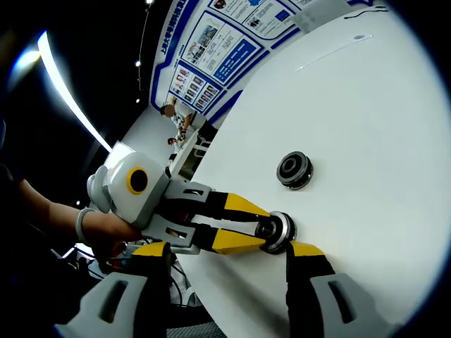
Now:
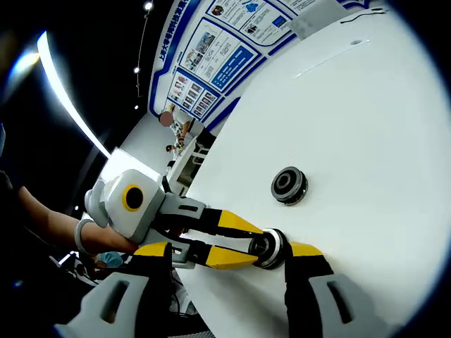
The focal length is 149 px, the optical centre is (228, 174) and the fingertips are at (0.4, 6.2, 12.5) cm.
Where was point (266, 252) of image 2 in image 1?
[273, 236]
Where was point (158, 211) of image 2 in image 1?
[162, 196]
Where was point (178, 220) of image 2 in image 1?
[183, 205]
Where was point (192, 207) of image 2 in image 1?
[197, 191]
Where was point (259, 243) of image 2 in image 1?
[266, 226]
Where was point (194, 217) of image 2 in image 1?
[199, 201]
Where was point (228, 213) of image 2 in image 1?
[235, 196]
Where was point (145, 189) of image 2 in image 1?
[150, 172]
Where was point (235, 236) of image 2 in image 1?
[241, 220]
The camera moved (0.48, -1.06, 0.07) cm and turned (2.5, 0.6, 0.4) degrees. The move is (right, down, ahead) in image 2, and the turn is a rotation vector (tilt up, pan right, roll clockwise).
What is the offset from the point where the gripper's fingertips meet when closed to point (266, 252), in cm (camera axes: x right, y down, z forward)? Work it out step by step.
Same point in image 1: (273, 236)
Lens distortion: too large to triangulate
Depth by eye ≈ 12.1 cm
Right of the camera ≈ 3.5 cm
Down from the camera ≈ 7.2 cm
Offset = (right, down, depth) − fingertips = (3.5, 7.2, 12.1) − (0.4, 6.2, 12.5) = (3.1, 1.0, -0.4) cm
Would the fingertips close on that exact spot? maybe
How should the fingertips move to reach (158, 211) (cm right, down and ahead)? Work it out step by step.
Same point in image 1: (162, 196)
Lens distortion: small
Corrected for the turn = (162, 196) rotated by (-2.5, -0.6, -0.4) degrees = (160, 203)
Shift in y = 203 − 211 = -8 px, too small to triangulate
Depth by eye ≈ 16.0 cm
Right of the camera ≈ -8.3 cm
Down from the camera ≈ 4.4 cm
Offset = (right, down, depth) − fingertips = (-8.3, 4.4, 16.0) − (0.4, 6.2, 12.5) = (-8.7, -1.8, 3.5) cm
Would the fingertips close on that exact spot? no
